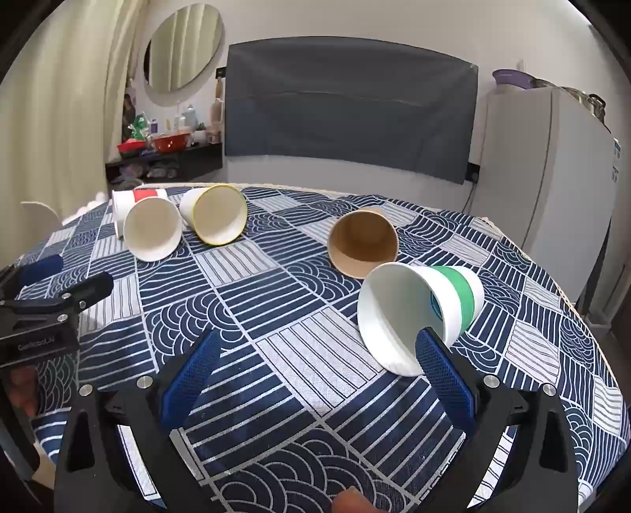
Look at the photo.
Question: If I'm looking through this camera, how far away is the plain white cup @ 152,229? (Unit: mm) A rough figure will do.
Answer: 242 mm.

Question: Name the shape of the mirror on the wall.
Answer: Round

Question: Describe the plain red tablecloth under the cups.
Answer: The tablecloth isn't plain red; it is dark blue and white with a geometric pattern of lines and arcs.

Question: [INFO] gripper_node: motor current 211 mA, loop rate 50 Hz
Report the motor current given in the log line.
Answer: The motor current is 211 mA.

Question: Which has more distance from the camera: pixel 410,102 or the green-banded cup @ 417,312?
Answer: Pixel 410,102.

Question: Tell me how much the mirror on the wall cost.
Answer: I can't tell what the mirror cost from a photo.

